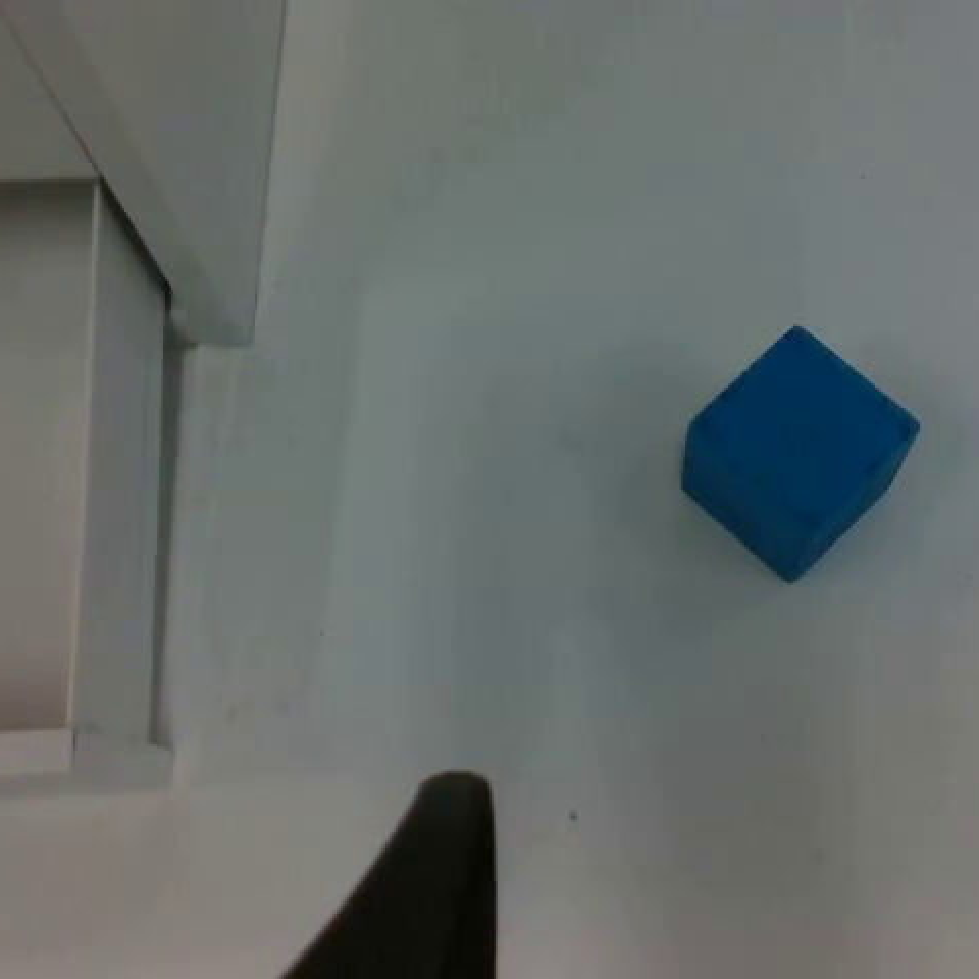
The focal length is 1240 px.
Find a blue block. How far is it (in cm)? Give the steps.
Location: (800, 443)
Endpoints: (721, 523), (866, 379)
Apparent span = √((866 - 721)² + (523 - 379)²) = 204 px
True span ≈ 6.3 cm
Distance = focal length · true span / apparent span = 1240 · 6.3 / 204 = 38.3 cm
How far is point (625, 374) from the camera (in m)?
0.425
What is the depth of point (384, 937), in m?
0.084
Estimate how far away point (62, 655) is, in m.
0.397
